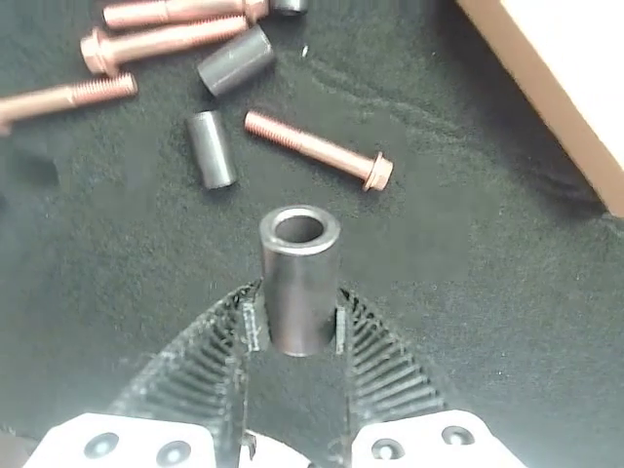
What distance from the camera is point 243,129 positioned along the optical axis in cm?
22.8

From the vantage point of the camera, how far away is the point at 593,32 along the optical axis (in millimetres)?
216

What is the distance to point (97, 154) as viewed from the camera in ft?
0.76

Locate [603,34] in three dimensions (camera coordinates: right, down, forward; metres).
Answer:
(0.144, -0.094, 0.216)

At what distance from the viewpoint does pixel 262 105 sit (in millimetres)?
226

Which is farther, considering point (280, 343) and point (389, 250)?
point (389, 250)

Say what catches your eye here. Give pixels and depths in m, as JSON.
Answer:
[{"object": "counter", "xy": [469, 292], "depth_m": 0.249}, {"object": "dark sleeve", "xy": [298, 254], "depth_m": 0.103}, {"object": "copper-coloured bolt", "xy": [317, 148], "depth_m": 0.222}]

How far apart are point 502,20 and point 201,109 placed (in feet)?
0.47

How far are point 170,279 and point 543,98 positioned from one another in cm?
21.0

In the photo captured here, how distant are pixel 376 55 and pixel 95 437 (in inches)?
7.98

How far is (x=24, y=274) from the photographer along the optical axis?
0.24m

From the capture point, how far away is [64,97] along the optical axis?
0.720 feet

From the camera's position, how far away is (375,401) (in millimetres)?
89

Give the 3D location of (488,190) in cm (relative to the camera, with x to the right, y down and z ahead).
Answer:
(9.6, -1.9, 23.7)

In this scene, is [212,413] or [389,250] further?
[389,250]

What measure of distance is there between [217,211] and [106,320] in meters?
0.09

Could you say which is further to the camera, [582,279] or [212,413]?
[582,279]

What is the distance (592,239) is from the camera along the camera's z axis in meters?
0.24
